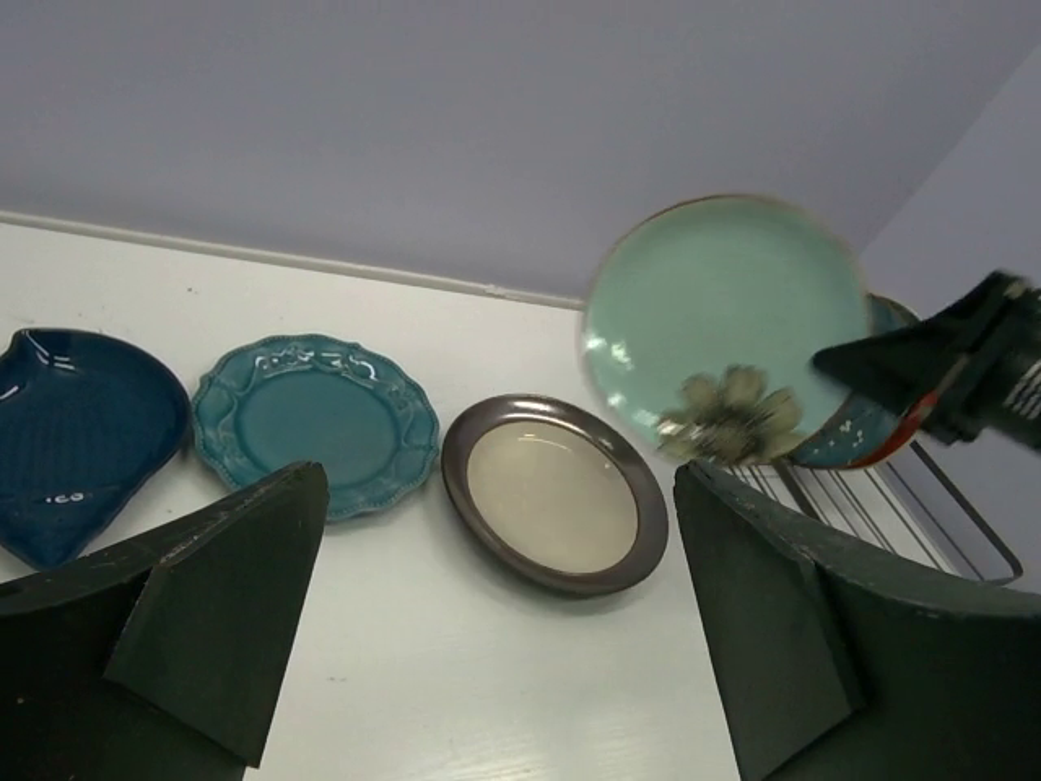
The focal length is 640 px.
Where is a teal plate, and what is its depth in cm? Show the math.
Location: (713, 305)
Edge pixels: (681, 457), (769, 198)
Size in the image = √((769 − 681)² + (457 − 198)²) = 274 px
Physical size ≈ 19.7 cm
Depth = focal length × physical size / size in the image = 640 × 19.7 / 274 = 46.0 cm
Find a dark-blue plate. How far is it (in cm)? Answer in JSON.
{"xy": [95, 414], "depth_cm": 46.3}
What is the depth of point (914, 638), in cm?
6.1
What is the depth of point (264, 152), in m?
0.639
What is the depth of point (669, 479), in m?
0.683
